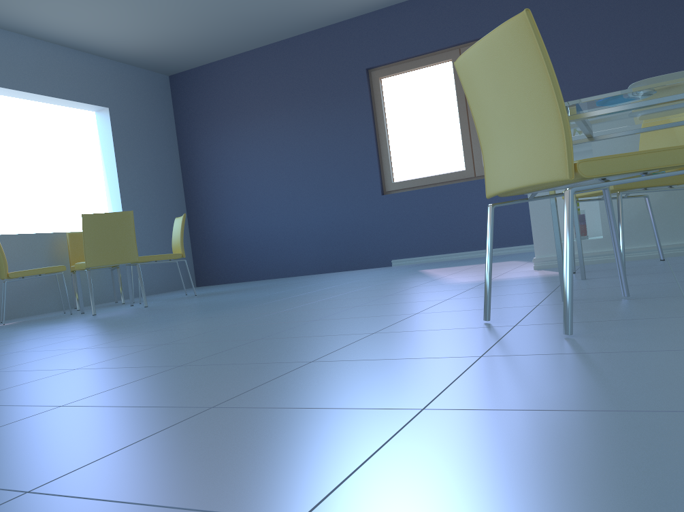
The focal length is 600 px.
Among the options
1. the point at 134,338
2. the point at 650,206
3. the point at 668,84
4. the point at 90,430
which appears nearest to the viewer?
the point at 90,430

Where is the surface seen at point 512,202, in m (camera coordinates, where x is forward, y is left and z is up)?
(1.62, -0.46, 0.14)

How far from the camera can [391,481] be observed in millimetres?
626

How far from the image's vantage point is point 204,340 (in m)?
2.01

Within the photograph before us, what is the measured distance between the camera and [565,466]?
610mm

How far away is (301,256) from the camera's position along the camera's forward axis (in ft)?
21.2

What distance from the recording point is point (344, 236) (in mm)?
6200

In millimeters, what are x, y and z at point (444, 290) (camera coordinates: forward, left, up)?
(2691, -459, -155)

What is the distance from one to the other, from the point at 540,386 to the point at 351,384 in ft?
1.10

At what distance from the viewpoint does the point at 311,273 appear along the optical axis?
6407 mm

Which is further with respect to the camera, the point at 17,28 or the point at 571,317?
the point at 17,28

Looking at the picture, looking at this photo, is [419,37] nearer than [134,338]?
No

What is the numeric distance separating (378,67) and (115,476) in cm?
568

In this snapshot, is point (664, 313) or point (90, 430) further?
point (664, 313)

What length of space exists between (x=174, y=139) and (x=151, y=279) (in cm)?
171

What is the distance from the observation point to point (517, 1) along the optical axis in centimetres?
529

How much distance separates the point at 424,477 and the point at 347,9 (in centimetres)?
575

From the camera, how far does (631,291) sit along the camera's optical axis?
6.15 ft

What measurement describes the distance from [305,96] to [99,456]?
5.78 metres

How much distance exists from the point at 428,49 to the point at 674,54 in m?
2.06

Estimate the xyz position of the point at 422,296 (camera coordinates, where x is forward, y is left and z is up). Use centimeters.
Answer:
(254, -34, -17)

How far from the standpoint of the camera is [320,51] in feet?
20.3

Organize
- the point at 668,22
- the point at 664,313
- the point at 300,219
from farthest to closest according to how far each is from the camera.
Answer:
the point at 300,219, the point at 668,22, the point at 664,313
